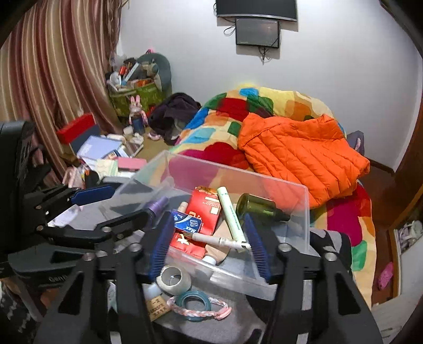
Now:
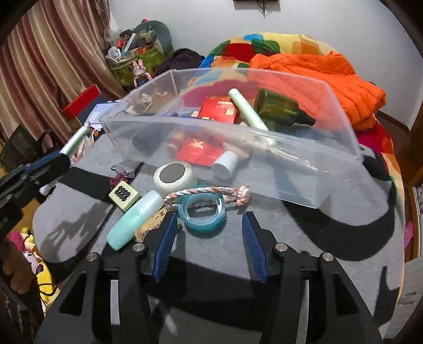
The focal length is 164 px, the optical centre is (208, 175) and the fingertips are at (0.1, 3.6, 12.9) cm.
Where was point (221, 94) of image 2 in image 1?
[209, 185]
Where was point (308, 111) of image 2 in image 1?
[285, 209]
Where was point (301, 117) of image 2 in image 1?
[277, 216]
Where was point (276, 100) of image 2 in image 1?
[256, 204]
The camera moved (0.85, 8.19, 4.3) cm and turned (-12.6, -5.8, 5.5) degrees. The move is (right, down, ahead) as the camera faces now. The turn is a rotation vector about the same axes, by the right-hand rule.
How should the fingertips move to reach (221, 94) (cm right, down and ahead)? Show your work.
Same point in image 1: (209, 185)
Lens distortion: too large to triangulate
Depth by eye ≈ 23.7 cm
Right of the camera ≈ 2.2 cm
Down from the camera ≈ -13.0 cm
From the fingertips = (right, down, depth) − fingertips = (2.2, -13.0, 23.7) − (0.1, 3.6, 12.9) = (2.1, -16.6, 10.8) cm
Would the fingertips close on that exact spot? no
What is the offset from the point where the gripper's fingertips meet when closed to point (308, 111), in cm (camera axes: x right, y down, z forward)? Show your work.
Same point in image 1: (285, 209)
Lens distortion: too large to triangulate
Depth by eye ≈ 19.4 cm
Right of the camera ≈ 14.8 cm
Down from the camera ≈ -9.5 cm
From the fingertips = (right, down, depth) − fingertips = (14.8, -9.5, 19.4) − (0.1, 3.6, 12.9) = (14.7, -13.1, 6.5) cm
Would the fingertips close on that exact spot? no
